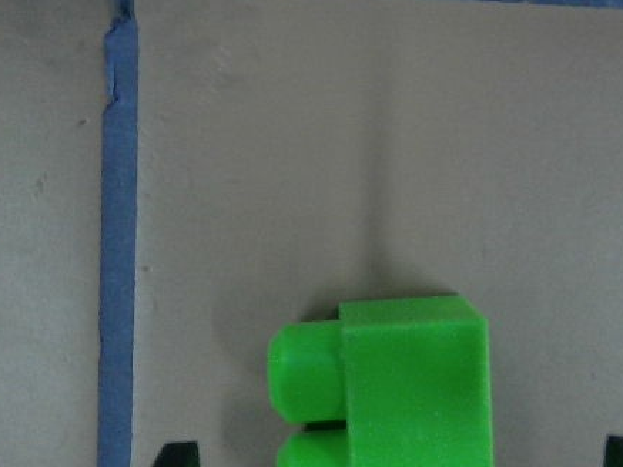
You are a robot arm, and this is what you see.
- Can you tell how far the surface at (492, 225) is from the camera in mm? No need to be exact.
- It's 197 mm away.
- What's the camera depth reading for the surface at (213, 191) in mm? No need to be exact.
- Somewhere near 196 mm.
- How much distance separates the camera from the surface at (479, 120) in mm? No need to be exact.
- Looks like 193 mm.
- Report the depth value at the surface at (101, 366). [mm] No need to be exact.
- It's 203 mm away.
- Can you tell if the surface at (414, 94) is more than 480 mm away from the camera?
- no
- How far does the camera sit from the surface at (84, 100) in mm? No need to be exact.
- The surface at (84, 100) sits about 194 mm away.
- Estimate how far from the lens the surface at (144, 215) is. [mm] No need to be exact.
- Approximately 198 mm.
